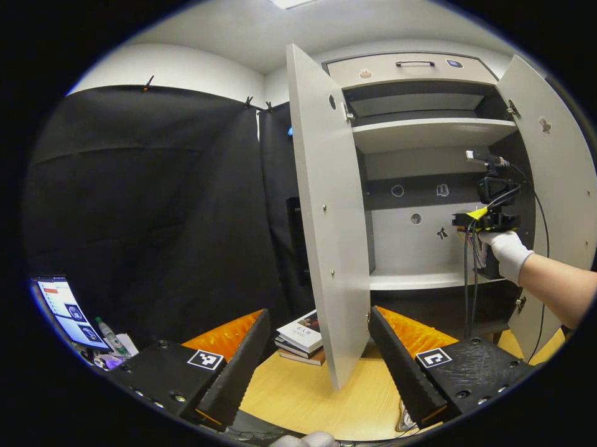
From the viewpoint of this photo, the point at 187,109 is 70.0cm away.
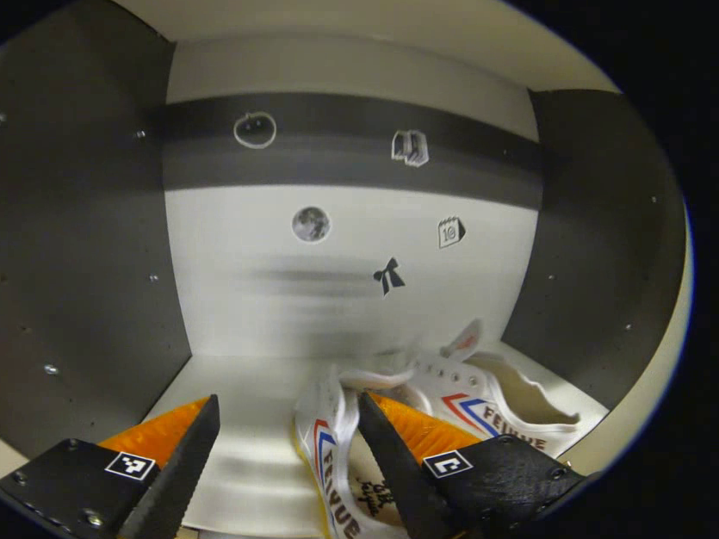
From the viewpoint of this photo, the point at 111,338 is 12.9cm away.
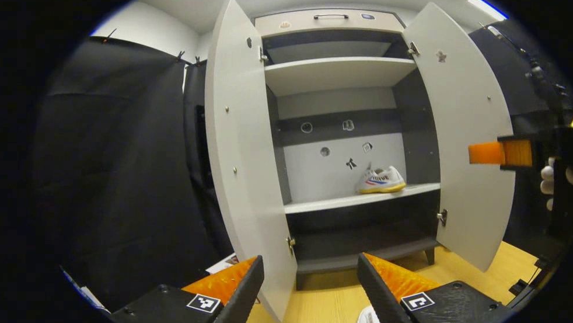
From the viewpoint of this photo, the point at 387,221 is 57.1cm away.
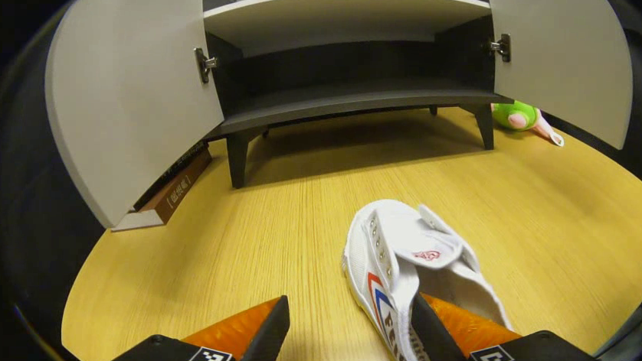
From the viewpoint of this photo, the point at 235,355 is 7.5cm away.
